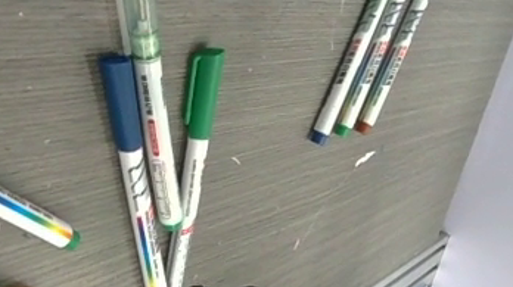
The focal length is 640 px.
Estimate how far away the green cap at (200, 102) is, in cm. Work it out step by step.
Actual size ~ 4.0 cm
Edges: (196, 137), (208, 49)
Size in pixels = sqrt((208 - 196)**2 + (137 - 49)**2) = 89 px
Depth = focal length * actual size / size in pixels = 640 * 4.0 / 89 = 28.8 cm
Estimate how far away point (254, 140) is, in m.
0.352
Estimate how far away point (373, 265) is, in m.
0.613
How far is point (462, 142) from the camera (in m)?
0.677
